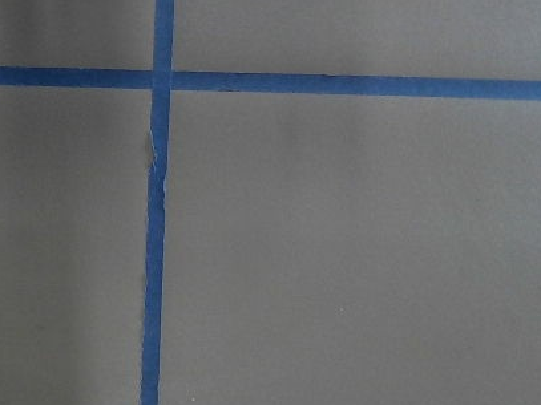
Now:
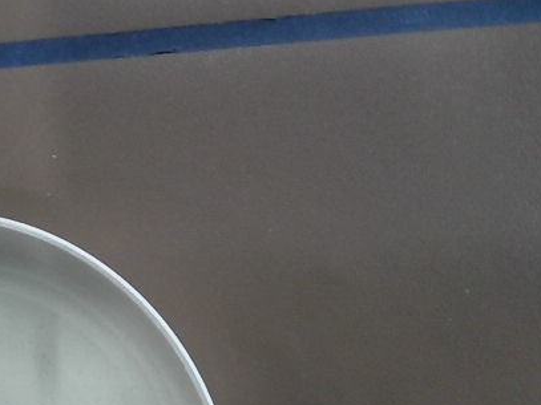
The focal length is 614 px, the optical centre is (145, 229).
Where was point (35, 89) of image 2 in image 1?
out of view
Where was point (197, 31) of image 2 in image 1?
out of view
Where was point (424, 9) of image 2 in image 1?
out of view
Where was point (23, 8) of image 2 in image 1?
out of view
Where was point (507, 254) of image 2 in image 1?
out of view
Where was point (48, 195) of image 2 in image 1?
out of view
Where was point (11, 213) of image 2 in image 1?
out of view
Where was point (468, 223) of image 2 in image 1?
out of view
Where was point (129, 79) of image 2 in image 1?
out of view
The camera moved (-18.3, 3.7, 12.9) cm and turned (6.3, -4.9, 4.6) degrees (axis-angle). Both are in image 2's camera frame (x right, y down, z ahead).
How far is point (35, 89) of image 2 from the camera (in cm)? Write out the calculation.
Same point in image 1: out of view, so can't triangulate
Estimated depth ~ 23.7 cm
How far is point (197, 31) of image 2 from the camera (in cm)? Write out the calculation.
Same point in image 1: out of view, so can't triangulate
Estimated depth ~ 23.0 cm
